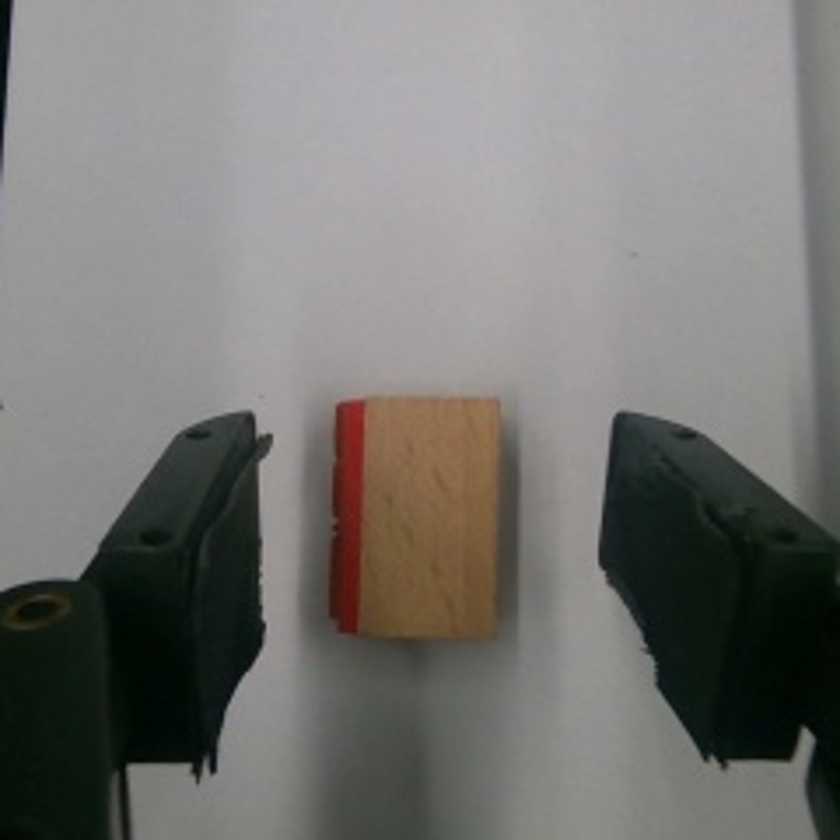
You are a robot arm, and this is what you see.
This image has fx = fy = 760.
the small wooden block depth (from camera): 0.113 m
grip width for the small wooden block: 0.025 m
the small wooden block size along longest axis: 0.036 m
